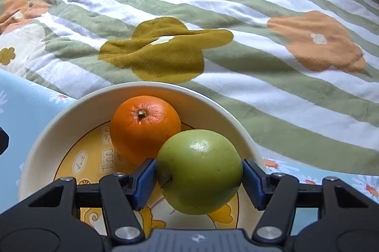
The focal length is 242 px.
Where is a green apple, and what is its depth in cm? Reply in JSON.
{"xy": [200, 171], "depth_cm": 11.9}
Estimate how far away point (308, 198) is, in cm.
8.5
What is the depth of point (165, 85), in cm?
21.0
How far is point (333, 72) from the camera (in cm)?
51.3
